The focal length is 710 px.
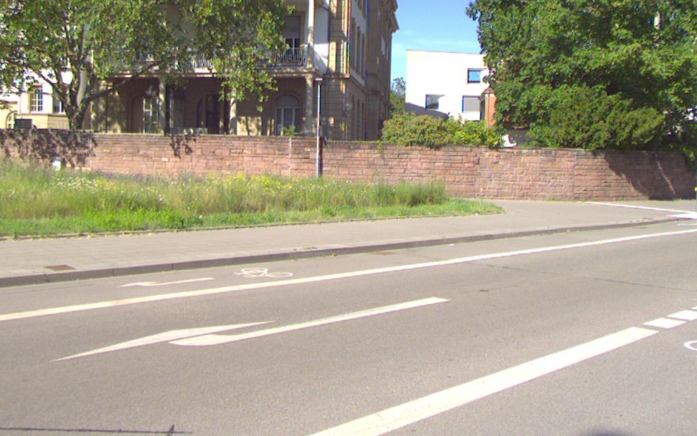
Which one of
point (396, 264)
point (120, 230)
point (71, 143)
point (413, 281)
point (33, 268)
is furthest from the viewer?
point (71, 143)

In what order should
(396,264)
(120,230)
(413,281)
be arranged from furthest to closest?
(120,230) → (396,264) → (413,281)

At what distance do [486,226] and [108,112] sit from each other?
3289 cm

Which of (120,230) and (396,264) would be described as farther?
(120,230)

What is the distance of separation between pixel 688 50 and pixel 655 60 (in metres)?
1.39

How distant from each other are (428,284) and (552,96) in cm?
2704

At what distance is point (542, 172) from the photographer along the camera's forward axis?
32632 millimetres

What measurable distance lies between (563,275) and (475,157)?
20.7 meters

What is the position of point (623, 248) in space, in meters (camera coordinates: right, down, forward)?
(5.40, 0.55, 15.20)

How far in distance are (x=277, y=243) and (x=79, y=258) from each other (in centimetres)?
392

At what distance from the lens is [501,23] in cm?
4069

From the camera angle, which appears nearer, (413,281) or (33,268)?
(33,268)

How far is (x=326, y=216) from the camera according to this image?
17.2m

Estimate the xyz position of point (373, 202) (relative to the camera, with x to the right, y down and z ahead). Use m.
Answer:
(0.68, -0.44, 20.99)

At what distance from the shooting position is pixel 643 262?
12976mm

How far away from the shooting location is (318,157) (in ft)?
97.7

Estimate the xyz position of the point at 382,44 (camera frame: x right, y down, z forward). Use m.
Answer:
(2.64, -13.41, 57.14)

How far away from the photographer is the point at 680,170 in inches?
1517

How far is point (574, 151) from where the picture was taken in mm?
33404

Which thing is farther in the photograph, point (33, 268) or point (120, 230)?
point (120, 230)

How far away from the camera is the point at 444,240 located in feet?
51.0

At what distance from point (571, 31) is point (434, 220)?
26467 mm

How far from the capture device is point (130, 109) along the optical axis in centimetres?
4401
